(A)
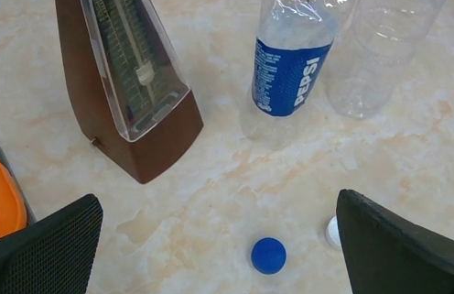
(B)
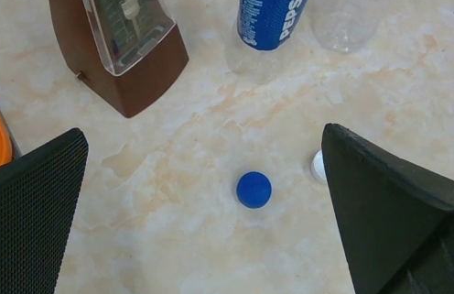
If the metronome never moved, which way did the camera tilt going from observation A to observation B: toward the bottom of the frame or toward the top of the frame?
toward the bottom of the frame
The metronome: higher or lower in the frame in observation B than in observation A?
higher
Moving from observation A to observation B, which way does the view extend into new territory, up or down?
down
